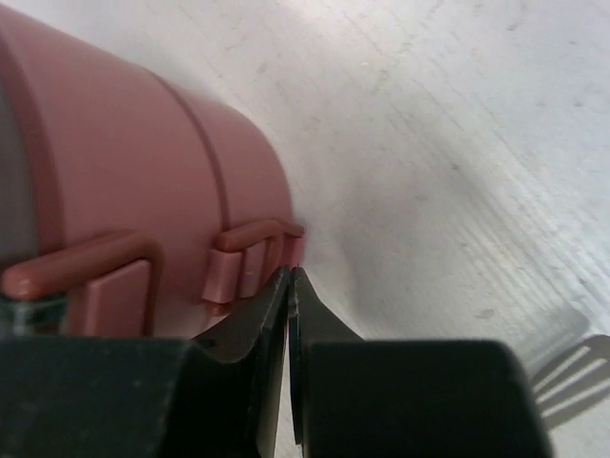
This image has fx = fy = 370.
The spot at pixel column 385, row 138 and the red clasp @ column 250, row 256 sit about 90 millimetres from each other.
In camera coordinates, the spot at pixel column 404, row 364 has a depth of 33 millimetres.
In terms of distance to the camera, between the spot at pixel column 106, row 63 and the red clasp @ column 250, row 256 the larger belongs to the red clasp @ column 250, row 256.
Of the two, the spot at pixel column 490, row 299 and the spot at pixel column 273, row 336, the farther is the spot at pixel column 490, row 299.
